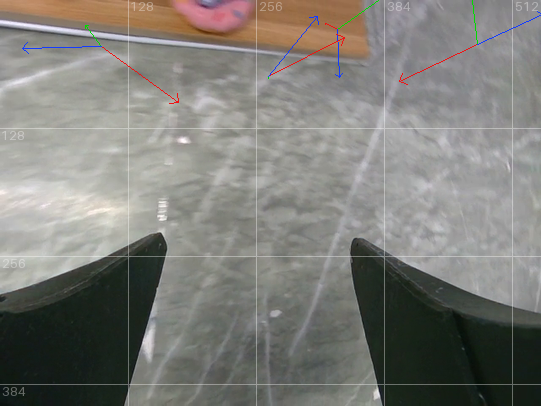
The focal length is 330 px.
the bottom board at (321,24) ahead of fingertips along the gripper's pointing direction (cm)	21.5
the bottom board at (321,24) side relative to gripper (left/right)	right
